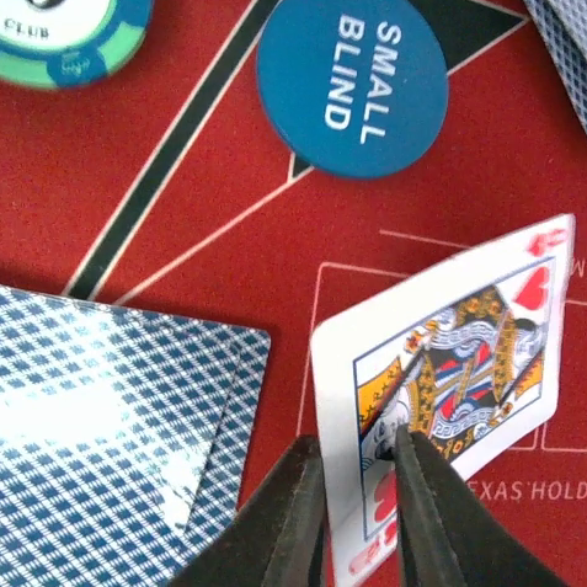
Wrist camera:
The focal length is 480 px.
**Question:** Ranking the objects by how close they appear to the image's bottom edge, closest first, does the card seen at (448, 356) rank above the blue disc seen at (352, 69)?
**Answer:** Yes

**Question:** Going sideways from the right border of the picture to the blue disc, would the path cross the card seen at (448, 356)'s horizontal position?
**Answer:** Yes

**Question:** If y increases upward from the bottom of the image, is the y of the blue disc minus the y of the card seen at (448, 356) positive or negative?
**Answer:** Positive

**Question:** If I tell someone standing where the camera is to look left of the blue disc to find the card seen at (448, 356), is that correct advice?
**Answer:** No

